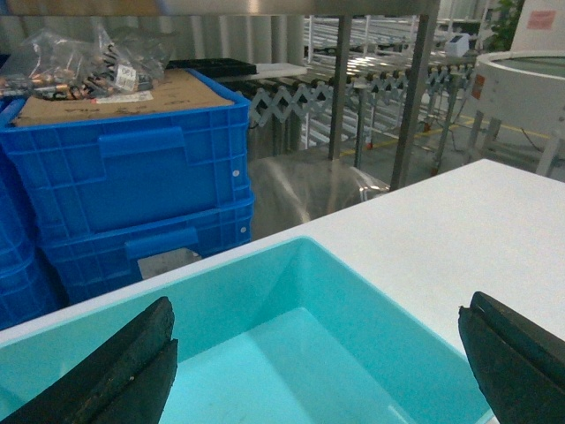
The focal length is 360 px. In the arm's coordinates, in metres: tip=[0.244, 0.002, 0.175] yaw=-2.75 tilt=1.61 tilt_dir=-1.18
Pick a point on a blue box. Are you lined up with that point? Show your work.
Blue box: at (388, 305)
Going straight down, the gripper lands: below the picture
Offset right in the picture: about 0.077 m
Offset up in the picture: about 0.164 m
Picture right, in the arm's axes = (cos(yaw), sin(yaw)) = (cos(-2.75), sin(-2.75)) = (-0.924, -0.382)
Picture up, in the arm's axes = (-sin(yaw), cos(yaw)) = (0.382, -0.924)
Move = offset right * picture right + offset up * picture up = 0.077 * (-0.924, -0.382) + 0.164 * (0.382, -0.924) = (-0.008, -0.181) m
Target = tip + move = (0.244, 0.002) + (-0.008, -0.181) = (0.236, -0.179) m
Distance to move = sqrt((-0.008)^2 + (-0.181)^2) = 0.181 m
Lined up (within 0.02 m)? 0.181 >= 0.02, so no
